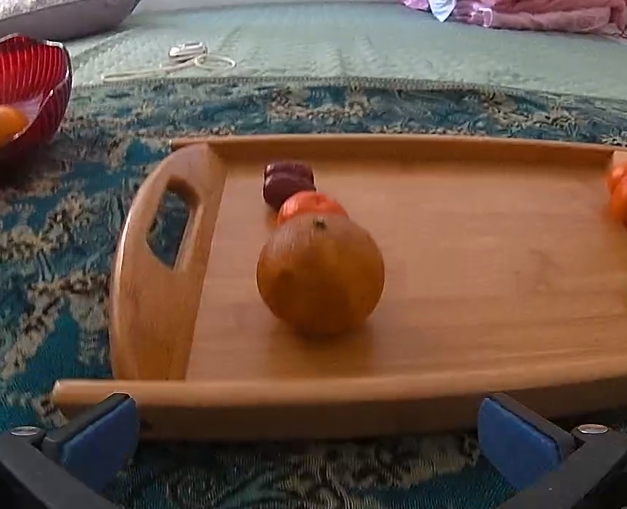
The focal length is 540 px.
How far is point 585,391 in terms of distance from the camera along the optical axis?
0.181m

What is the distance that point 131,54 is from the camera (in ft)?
2.987

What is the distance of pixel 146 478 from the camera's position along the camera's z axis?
0.564ft

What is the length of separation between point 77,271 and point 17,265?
49 mm

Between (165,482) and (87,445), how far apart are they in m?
0.075

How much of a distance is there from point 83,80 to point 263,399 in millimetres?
740

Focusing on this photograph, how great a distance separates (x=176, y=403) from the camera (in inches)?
6.83

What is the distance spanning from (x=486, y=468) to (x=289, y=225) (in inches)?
4.80

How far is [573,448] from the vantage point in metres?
0.093

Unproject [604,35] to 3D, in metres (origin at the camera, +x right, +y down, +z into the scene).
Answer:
(0.825, -0.629, 1.293)

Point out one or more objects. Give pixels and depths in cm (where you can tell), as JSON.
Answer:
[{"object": "wooden tray", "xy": [497, 274], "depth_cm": 27.0}, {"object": "red bowl", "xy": [25, 64], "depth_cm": 48.2}, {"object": "pillow", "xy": [25, 9], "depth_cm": 108.2}, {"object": "small tangerine", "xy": [312, 205]}, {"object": "cable", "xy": [189, 56]}]

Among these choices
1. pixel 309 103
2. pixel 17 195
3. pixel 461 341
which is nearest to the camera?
pixel 461 341

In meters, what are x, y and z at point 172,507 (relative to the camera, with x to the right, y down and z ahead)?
(-0.047, 0.084, 0.162)

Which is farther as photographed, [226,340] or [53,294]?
[53,294]

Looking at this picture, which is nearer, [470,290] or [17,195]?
[470,290]

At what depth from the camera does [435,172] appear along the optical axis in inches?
15.01

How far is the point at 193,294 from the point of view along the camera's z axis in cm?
24.9

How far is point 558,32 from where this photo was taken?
4.039 feet
